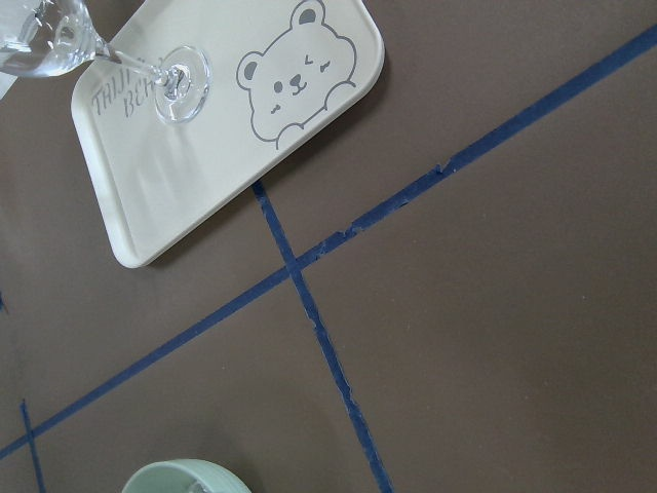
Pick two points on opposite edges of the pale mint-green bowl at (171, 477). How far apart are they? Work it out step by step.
Actual size ~ 7.9 cm
Edge pixels: (132, 476), (235, 476)
Size in the image = 235 - 132 = 103 px
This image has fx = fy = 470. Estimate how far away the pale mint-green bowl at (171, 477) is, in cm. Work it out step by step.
Depth = focal length * actual size / size in the image = 470 * 7.9 / 103 = 36.0 cm
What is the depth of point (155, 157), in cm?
44.4
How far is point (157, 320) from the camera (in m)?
0.432
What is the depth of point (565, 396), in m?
0.263
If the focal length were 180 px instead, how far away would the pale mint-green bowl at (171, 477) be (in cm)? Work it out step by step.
Depth = focal length * actual size / size in the image = 180 * 7.9 / 103 = 13.8 cm
